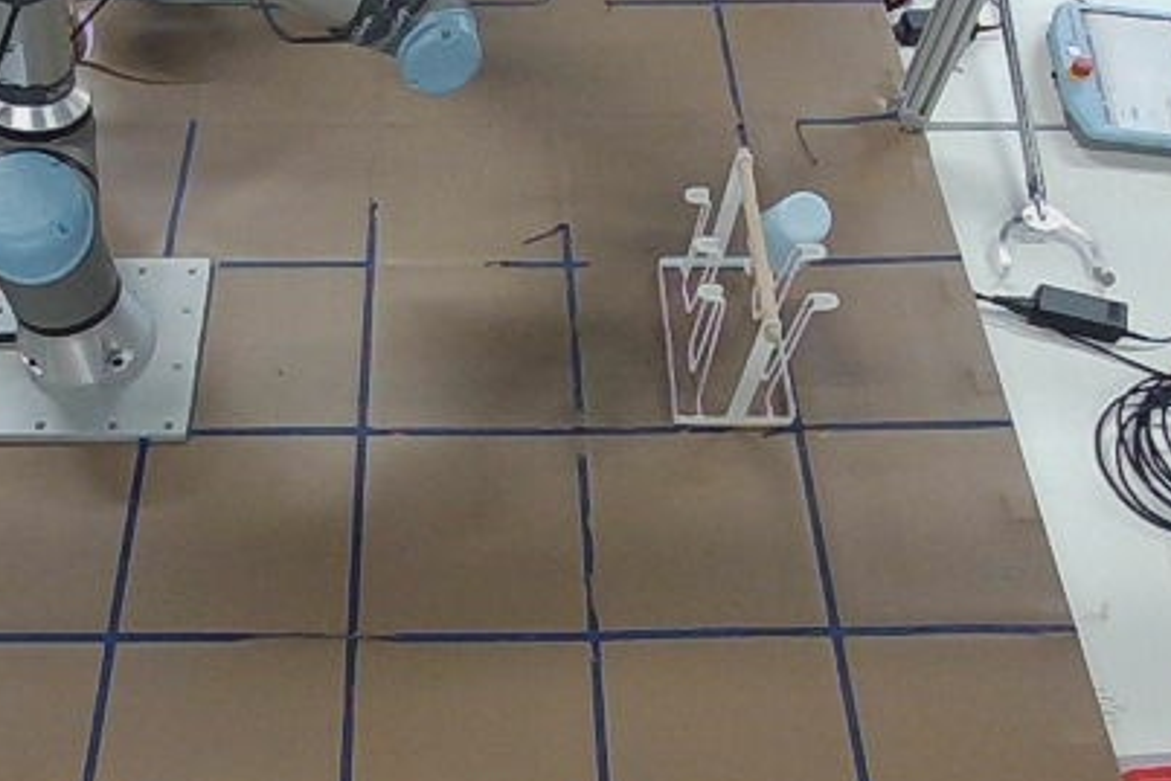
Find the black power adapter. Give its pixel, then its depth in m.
(1070, 306), 1.330 m
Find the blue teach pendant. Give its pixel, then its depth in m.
(1125, 79), 1.518 m
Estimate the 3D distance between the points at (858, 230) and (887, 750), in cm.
64.9
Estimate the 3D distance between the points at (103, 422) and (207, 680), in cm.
32.8
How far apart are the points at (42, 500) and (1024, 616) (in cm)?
101.4
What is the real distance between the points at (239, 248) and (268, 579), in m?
0.45
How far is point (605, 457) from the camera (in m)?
1.16
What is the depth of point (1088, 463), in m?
1.24
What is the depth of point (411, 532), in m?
1.12
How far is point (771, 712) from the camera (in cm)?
102.1
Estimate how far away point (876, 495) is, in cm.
113.6
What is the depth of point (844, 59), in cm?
147.1
